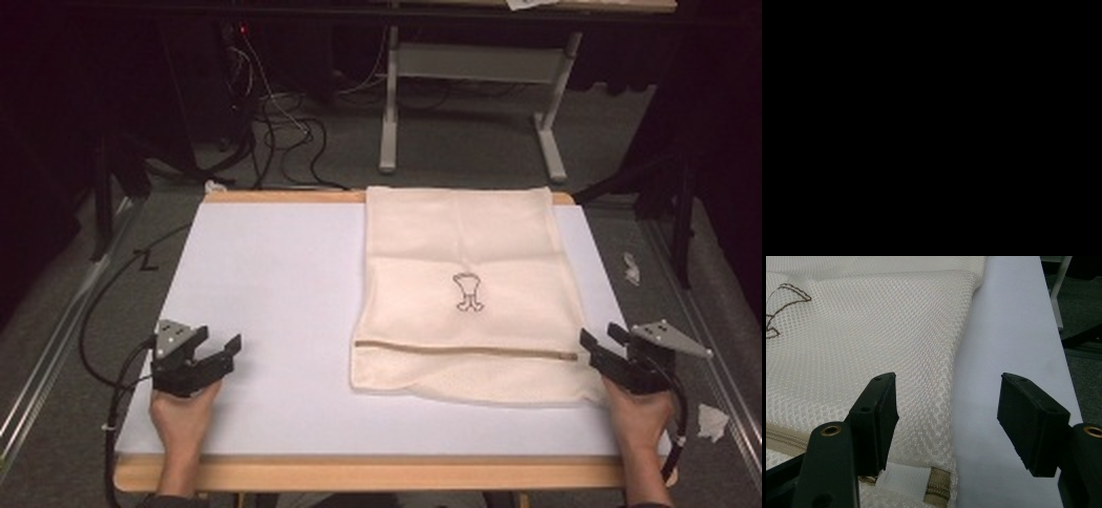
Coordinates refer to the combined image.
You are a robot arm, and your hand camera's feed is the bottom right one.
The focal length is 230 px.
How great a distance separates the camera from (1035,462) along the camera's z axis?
0.251 ft

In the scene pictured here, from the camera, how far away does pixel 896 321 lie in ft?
0.701

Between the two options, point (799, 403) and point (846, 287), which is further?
point (846, 287)

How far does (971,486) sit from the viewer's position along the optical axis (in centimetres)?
11.8

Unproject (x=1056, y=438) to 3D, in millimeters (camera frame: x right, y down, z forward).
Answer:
(38, 18, 73)

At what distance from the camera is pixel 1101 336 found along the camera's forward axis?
1.179 meters

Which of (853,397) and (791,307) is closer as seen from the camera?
(853,397)

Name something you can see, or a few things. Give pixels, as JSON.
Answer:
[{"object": "mesh bag", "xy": [842, 350]}]

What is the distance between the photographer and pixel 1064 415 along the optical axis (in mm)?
70

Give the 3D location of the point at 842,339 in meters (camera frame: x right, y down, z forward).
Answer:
(-0.081, -0.038, 0.202)

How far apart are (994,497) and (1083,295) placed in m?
1.945

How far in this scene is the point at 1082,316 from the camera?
1449mm

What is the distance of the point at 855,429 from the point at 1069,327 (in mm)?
1577

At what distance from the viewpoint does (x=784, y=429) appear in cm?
13.2

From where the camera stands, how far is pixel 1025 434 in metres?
0.081

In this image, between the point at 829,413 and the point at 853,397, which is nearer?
the point at 829,413

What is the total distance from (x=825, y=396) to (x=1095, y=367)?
130.2 centimetres

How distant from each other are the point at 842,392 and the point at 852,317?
9.8cm
